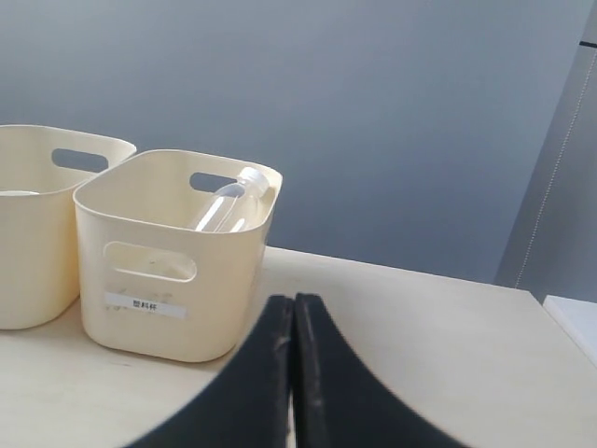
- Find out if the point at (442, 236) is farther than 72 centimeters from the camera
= yes
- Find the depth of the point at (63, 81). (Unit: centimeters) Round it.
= 97
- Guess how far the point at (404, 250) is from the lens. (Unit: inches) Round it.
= 43
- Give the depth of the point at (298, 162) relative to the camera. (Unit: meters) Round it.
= 1.02
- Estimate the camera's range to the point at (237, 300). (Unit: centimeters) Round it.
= 44
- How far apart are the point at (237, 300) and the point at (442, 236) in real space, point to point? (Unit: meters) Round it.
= 0.75
